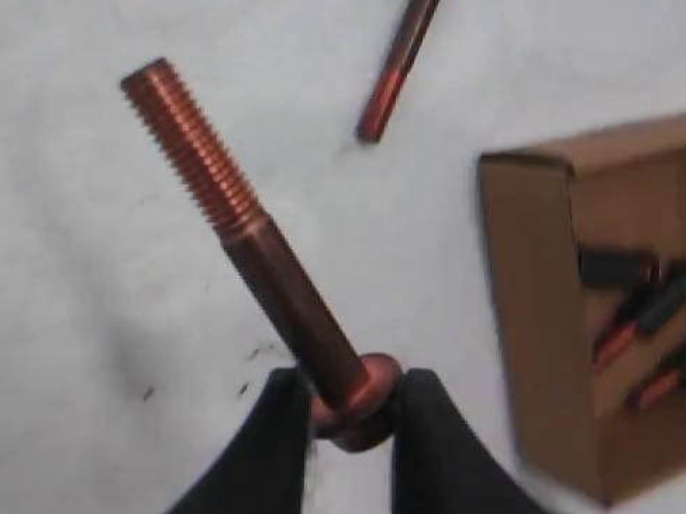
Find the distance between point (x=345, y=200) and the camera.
The distance from the camera to point (x=345, y=200) comes out to 10 in.
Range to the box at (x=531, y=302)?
The camera depth at the box at (x=531, y=302) is 10 in.
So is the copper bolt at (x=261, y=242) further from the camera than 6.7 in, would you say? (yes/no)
no
